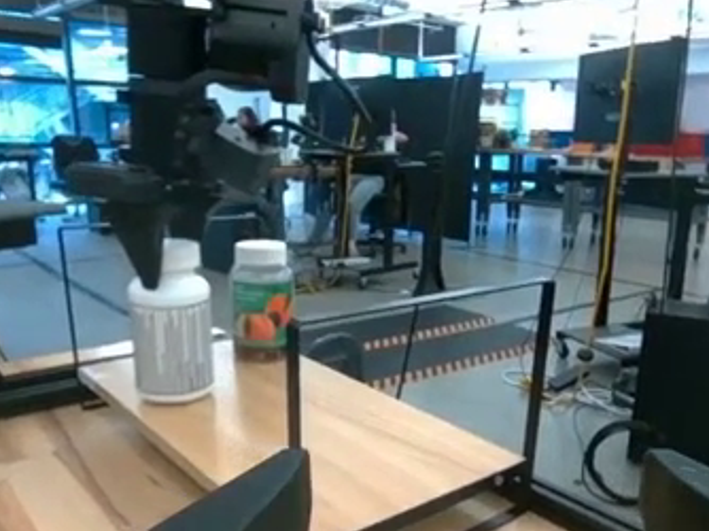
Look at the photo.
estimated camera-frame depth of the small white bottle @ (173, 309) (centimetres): 55.7
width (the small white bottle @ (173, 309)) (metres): 0.062
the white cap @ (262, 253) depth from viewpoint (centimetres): 67.4
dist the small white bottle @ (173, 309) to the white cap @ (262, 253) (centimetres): 14.0
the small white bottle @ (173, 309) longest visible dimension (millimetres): 131
